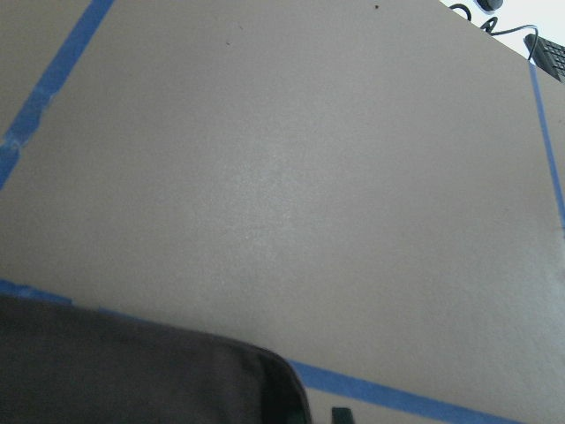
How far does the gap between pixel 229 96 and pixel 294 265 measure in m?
0.111

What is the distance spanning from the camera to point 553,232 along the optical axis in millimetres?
353

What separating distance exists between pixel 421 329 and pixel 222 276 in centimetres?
12.5

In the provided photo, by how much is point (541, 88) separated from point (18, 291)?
535 mm

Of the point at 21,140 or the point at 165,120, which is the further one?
the point at 165,120

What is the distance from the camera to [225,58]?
26.1cm

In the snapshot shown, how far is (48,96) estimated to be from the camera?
19.6 centimetres

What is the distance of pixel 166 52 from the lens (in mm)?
241

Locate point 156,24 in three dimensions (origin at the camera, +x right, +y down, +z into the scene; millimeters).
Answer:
(-77, -113, 247)

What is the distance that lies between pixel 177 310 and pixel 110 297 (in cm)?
2.9

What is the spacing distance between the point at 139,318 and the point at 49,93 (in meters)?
0.118

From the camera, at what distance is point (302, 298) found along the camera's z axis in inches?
8.41

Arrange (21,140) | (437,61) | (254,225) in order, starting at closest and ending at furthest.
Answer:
1. (21,140)
2. (254,225)
3. (437,61)

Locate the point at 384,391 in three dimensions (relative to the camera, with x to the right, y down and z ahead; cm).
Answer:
(5.2, 9.4, 21.2)

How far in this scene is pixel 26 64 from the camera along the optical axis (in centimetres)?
19.8

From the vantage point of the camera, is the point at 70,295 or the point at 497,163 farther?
the point at 497,163

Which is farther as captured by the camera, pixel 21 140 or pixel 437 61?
pixel 437 61

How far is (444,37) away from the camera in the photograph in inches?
16.22

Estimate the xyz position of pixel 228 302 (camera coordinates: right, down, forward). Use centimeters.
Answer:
(-2.6, 4.4, 19.4)

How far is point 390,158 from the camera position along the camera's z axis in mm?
295

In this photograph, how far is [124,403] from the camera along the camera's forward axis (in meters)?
0.156

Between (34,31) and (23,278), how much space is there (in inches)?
5.11

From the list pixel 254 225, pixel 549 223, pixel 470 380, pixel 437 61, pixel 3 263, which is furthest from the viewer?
pixel 437 61
